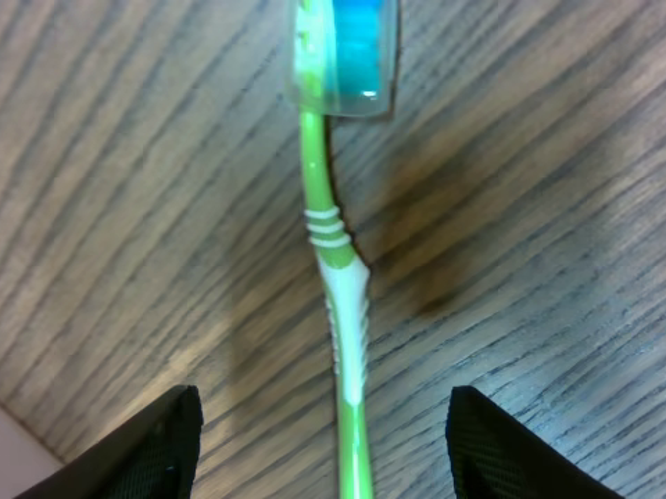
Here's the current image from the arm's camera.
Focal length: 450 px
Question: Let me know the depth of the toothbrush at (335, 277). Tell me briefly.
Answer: I'd say 0.117 metres.

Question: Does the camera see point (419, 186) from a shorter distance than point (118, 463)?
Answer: No.

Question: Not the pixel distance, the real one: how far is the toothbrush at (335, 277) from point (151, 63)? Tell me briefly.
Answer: Somewhere around 0.072 metres.

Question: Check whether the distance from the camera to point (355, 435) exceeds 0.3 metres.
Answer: No.

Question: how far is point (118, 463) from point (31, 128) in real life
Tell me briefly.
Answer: It's about 0.103 metres.

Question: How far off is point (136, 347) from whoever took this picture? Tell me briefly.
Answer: Estimated at 0.133 metres.

